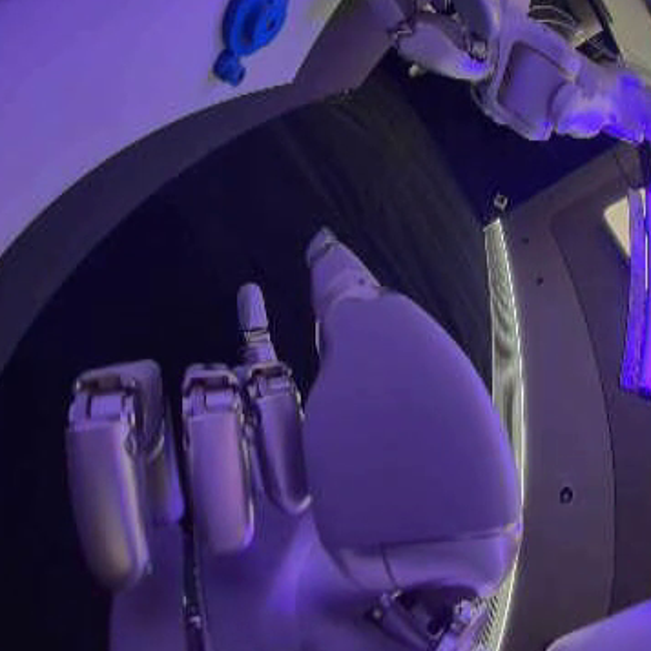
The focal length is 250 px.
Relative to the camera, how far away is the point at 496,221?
8.182 ft

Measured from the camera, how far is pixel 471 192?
2.42 metres

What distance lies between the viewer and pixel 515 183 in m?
2.12

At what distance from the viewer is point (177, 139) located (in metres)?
0.17

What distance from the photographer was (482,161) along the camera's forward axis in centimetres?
216.7

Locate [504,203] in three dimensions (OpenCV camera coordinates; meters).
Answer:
(2.090, -1.166, 2.320)

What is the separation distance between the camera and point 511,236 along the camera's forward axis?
7.267 feet

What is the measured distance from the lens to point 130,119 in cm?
10.5

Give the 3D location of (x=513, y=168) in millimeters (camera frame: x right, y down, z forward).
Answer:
(2055, -1397, 2043)

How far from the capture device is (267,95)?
9.62 inches

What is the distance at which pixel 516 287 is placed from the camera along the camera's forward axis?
1.93 metres
